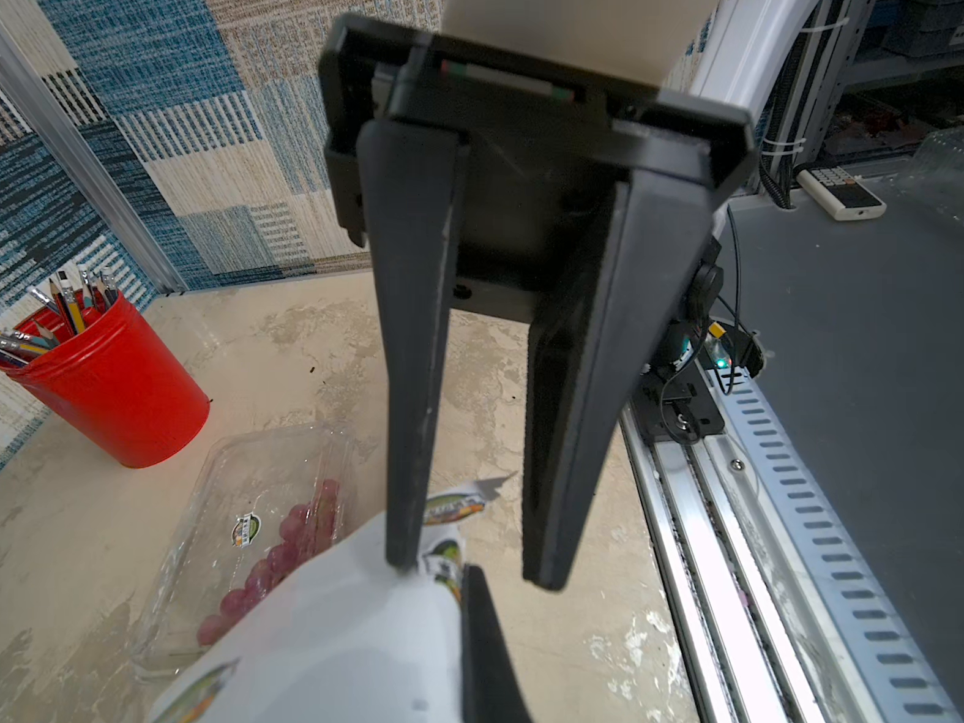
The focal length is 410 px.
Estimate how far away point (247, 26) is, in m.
0.52
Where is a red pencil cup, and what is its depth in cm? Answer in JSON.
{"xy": [112, 381], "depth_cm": 38.9}
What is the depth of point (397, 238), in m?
0.08
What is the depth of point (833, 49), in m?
0.53
